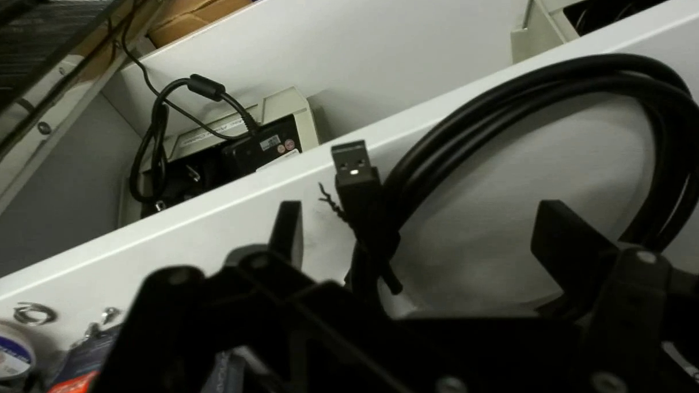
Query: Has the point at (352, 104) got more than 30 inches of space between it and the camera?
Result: No.
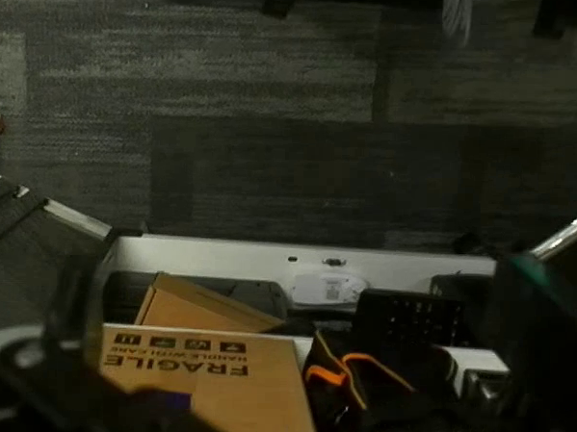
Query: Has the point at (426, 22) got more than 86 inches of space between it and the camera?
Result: No.
